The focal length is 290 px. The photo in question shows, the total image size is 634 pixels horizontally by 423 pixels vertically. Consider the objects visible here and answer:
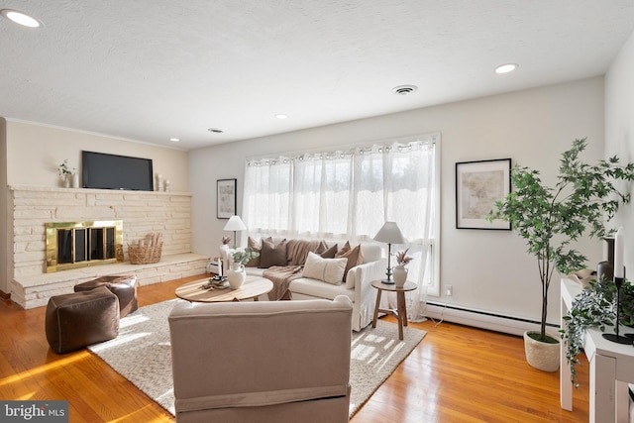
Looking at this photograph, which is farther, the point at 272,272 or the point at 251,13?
the point at 272,272

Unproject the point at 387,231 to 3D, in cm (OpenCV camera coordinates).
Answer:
(77, 21, 319)

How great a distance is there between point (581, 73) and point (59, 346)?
5.26 m

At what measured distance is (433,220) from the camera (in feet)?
11.4

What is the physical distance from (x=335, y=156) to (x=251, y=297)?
2308 mm

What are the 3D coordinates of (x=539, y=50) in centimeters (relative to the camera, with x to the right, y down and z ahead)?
(167, -122, 221)

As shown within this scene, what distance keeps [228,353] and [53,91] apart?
11.5 ft

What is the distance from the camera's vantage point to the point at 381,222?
383 centimetres

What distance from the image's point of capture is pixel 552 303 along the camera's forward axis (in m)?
2.88

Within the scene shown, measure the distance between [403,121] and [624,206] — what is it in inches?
88.1

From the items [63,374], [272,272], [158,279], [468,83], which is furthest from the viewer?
[158,279]

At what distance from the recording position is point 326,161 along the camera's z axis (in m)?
4.30

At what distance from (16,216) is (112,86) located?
2687mm

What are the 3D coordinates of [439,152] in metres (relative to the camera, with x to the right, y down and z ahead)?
(1.43, -0.70, 3.45)

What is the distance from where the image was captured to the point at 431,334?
124 inches

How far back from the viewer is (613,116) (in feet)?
7.83

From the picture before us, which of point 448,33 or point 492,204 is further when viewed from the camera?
point 492,204

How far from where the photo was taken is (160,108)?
140 inches

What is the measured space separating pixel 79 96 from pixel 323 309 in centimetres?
361

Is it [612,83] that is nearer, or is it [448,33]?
[448,33]

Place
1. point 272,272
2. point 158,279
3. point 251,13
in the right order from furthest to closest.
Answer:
point 158,279 → point 272,272 → point 251,13

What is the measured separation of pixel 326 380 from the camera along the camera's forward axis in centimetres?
127

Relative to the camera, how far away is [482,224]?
318 cm
